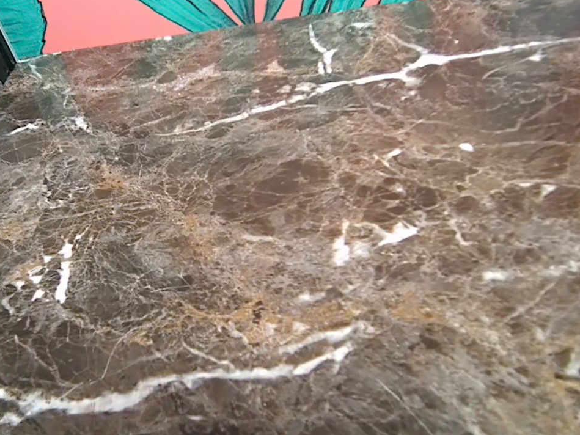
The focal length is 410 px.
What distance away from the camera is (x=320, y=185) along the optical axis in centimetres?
24.8

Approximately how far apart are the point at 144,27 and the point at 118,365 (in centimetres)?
33.8

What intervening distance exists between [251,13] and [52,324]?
0.331 m

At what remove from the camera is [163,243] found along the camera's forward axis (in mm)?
221

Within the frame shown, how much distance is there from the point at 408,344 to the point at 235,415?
0.078 m

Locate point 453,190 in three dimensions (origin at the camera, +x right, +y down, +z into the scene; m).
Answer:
(0.079, -0.012, 0.244)

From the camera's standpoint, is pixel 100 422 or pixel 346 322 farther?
pixel 346 322

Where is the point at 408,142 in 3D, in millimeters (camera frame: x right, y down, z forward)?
(64, -40, 269)

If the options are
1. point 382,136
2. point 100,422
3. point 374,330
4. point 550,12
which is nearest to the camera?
point 100,422

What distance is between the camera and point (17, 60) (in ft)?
1.313

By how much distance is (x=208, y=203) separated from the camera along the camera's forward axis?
0.241 metres

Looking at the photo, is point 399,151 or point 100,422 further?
point 399,151

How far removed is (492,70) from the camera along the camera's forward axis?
1.023ft

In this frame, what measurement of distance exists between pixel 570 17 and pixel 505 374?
0.868 ft

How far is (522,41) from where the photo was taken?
330 millimetres

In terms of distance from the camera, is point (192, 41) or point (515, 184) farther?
point (192, 41)

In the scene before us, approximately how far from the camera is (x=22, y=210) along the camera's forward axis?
0.779ft

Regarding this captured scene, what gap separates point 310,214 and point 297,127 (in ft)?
0.234

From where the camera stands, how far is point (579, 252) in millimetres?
221

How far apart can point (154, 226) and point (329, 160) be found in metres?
0.111

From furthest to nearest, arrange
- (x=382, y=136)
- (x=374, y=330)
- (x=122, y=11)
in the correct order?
(x=122, y=11) > (x=382, y=136) > (x=374, y=330)

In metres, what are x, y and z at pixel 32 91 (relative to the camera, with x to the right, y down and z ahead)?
(-0.229, -0.107, 0.327)

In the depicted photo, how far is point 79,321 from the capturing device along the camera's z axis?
0.621 ft
